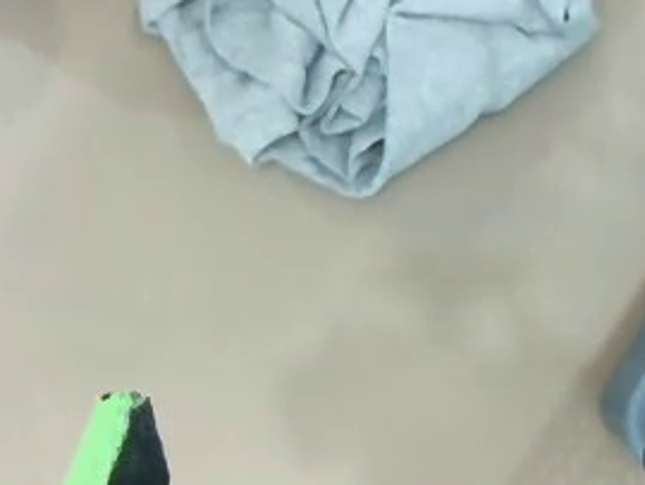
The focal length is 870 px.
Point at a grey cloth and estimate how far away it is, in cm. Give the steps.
Position in the image: (347, 15)
Opposite edges: (144, 25), (596, 25)
Apparent span = 596 - 144 = 452 px
Real span ≈ 26.7 cm
Distance from the camera = focal length · real span / apparent span = 870 · 26.7 / 452 = 51.4 cm
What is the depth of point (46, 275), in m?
0.48
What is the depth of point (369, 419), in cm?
46.9
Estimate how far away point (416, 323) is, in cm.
47.9
